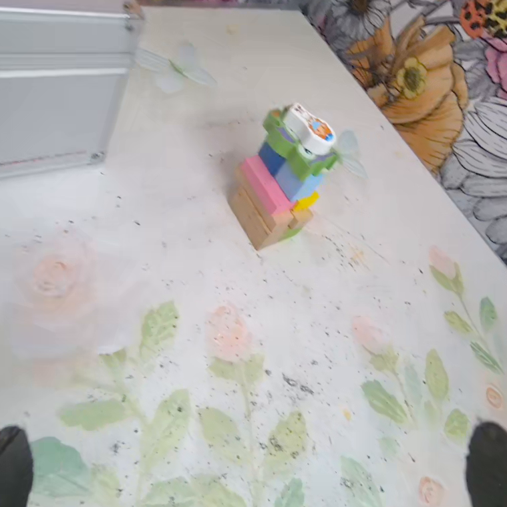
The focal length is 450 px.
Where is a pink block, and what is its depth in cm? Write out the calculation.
Pixel: (262, 182)
Edge pixels: (246, 159), (281, 213)
Span in the image = √((281 − 246)² + (213 − 159)²) = 64 px
Real span ≈ 6.2 cm
Distance = focal length × real span / span in the image = 450 × 6.2 / 64 = 43.6 cm
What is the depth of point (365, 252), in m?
0.536
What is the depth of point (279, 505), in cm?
33.7
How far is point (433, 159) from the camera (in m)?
0.782
